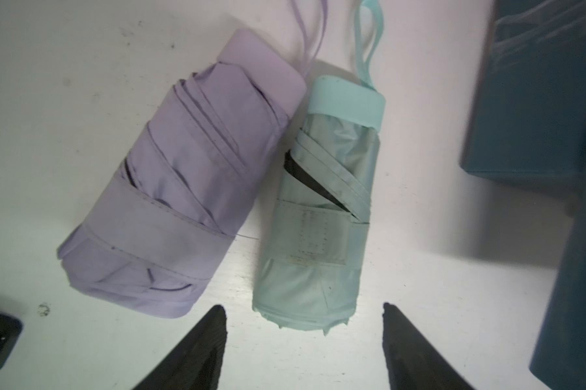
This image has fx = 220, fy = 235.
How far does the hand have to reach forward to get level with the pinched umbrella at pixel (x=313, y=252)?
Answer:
0.045 metres
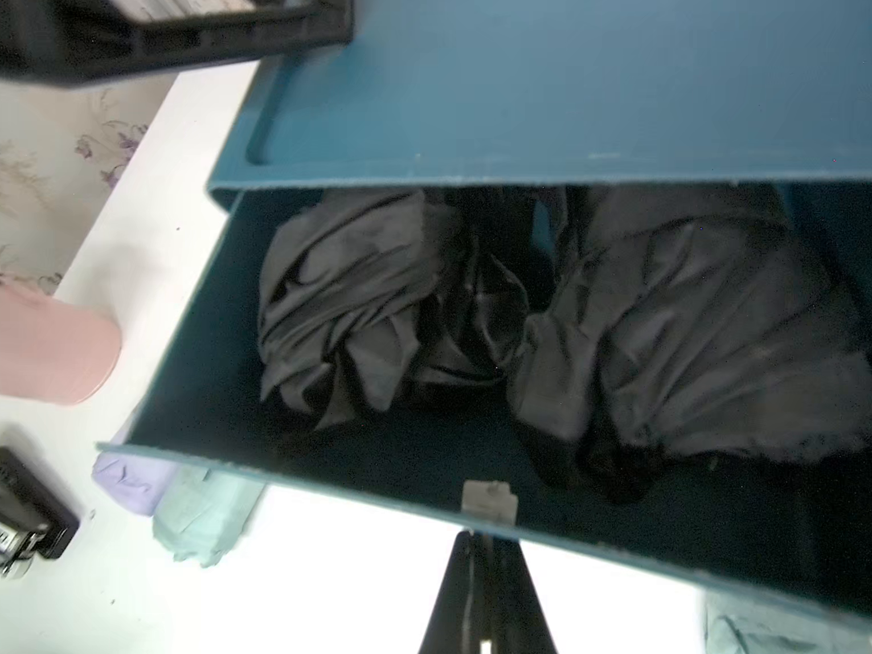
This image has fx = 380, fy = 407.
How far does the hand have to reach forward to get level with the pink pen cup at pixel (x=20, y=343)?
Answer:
0.216 metres
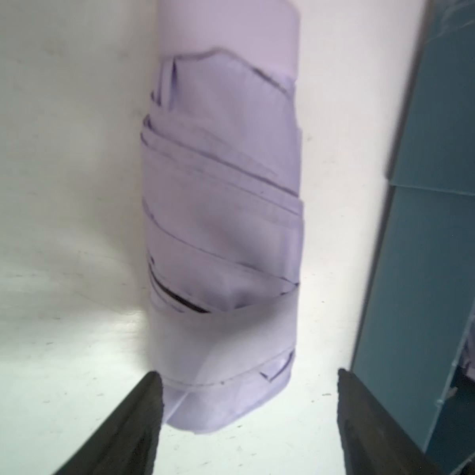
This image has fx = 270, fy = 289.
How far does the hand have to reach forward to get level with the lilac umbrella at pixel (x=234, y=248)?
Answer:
0.022 metres
